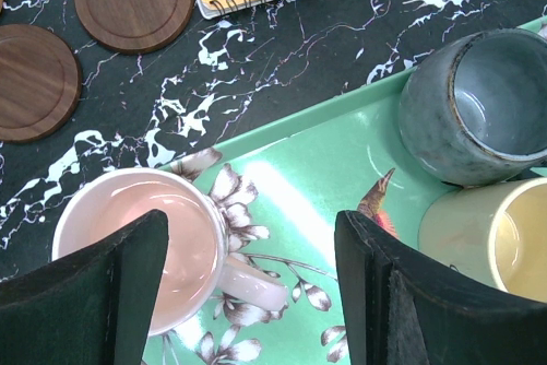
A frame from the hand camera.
From the middle of the image, which direction, left or right, should a sideways sweep go so that it meets the off-white cup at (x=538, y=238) on its way to the border?
Right
To blur out the grey mug for privacy, which half of the image should I blur, left or right?
Right
